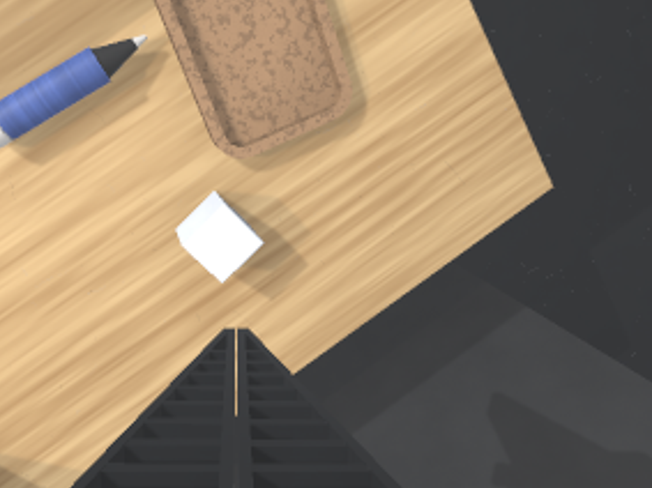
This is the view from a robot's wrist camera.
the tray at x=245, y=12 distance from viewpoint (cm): 26.1
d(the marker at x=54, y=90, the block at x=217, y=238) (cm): 10.5
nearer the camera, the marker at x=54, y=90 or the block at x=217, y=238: marker
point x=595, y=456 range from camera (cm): 45.4
